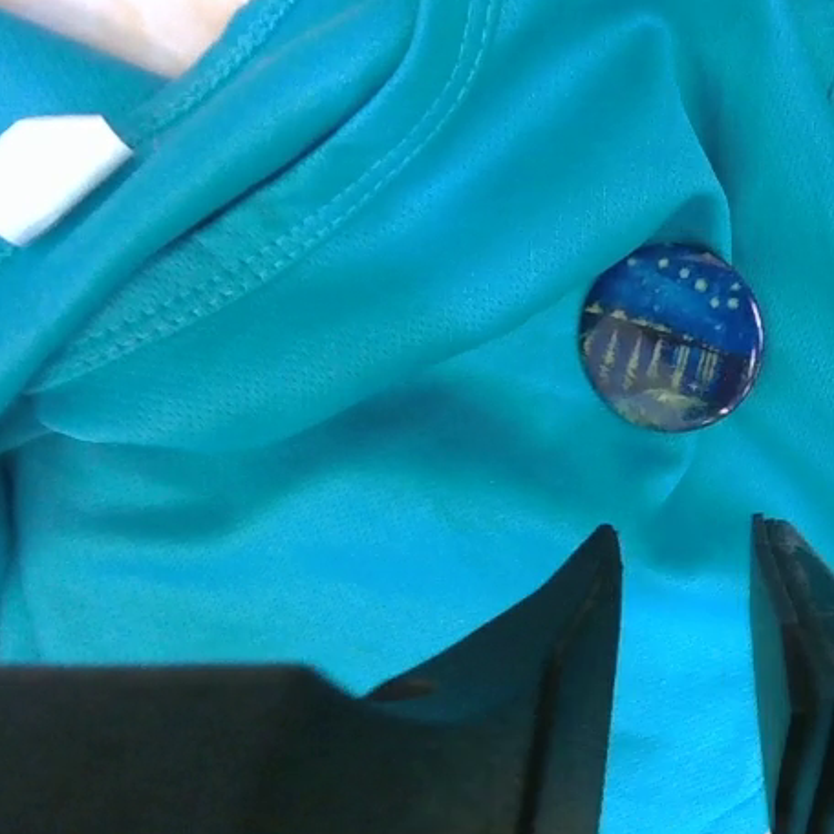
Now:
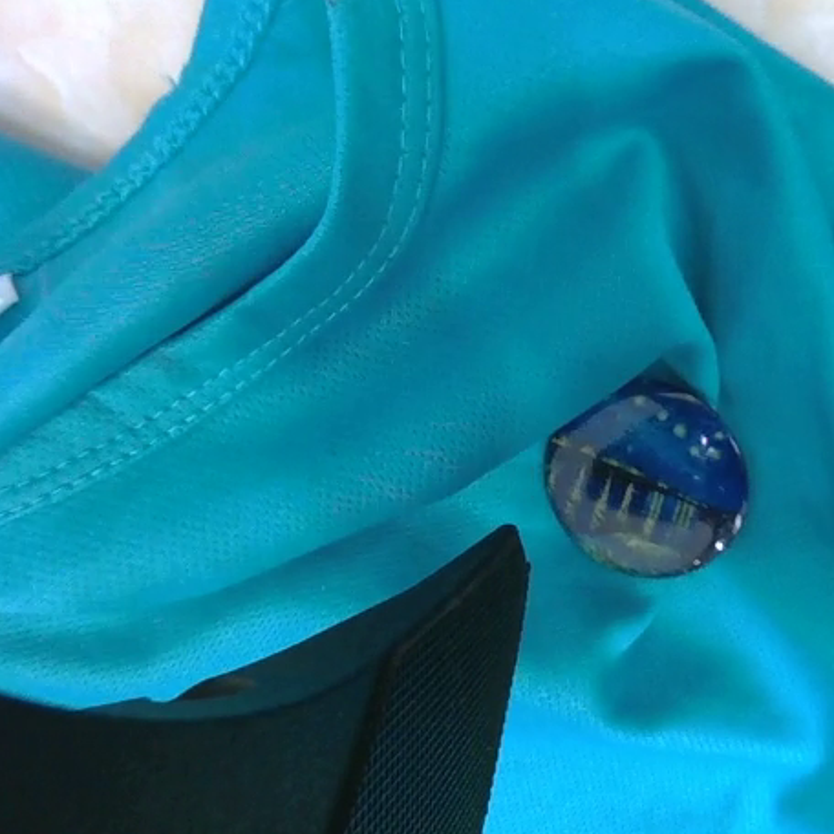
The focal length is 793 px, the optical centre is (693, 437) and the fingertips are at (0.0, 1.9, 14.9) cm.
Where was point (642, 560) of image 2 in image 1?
[672, 414]
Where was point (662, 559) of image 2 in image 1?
[690, 410]
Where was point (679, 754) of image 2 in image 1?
[713, 606]
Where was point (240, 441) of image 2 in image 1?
[317, 288]
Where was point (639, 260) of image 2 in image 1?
[659, 127]
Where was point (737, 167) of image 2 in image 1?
[741, 42]
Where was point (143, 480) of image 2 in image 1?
[240, 317]
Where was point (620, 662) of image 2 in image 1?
[659, 513]
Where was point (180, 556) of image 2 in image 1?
[271, 387]
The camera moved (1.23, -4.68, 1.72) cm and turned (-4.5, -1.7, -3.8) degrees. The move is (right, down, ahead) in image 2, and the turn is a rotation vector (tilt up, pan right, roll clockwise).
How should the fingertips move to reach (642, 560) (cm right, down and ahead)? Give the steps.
In image 1: (672, 414)
Lens distortion: small
With the camera's turn undone = (672, 414) rotated by (4.5, 1.7, 3.8) degrees = (699, 351)
Parallax in y = 351 - 560 = -209 px
Pixels from centre = 351 - 437 = -86 px
Depth = (focal length * move down - pixels from centre * move ahead) / parallax = (793 * (-4.68) - (-86) * 1.72) / (-209) = (-3711.24 - (-147.92)) / (-209) = -3563.32 / (-209) = 17.0 cm
Right of the camera = (x - centre x) * depth / focal length = (642 - 693) * 17.0 / 793 = -1.1 cm
Down from the camera = (y - centre y) * depth / focal length = (560 - 437) * 17.0 / 793 = 2.6 cm
From the fingertips = (right, down, depth) - fingertips = (-1.1, 2.6, 17.0) - (0.0, 1.9, 14.9) = (-1.1, 0.7, 2.1) cm
If I closed now, would that point be between the fingertips? no
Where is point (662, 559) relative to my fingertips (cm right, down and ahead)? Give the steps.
In image 1: (690, 410)
Lens distortion: small
With the camera's turn undone = (690, 410) rotated by (4.5, 1.7, 3.8) degrees = (717, 348)
Parallax in y = 348 - 559 = -211 px
Pixels from centre = 348 - 437 = -89 px
Depth = (focal length * move down - pixels from centre * move ahead) / parallax = (793 * (-4.68) - (-89) * 1.72) / (-211) = (-3711.24 - (-153.08)) / (-211) = -3558.16 / (-211) = 16.9 cm
Right of the camera = (x - centre x) * depth / focal length = (662 - 693) * 16.9 / 793 = -0.7 cm
Down from the camera = (y - centre y) * depth / focal length = (559 - 437) * 16.9 / 793 = 2.6 cm
From the fingertips = (right, down, depth) - fingertips = (-0.7, 2.6, 16.9) - (0.0, 1.9, 14.9) = (-0.7, 0.7, 2.0) cm
If I closed now, would that point be between the fingertips? no
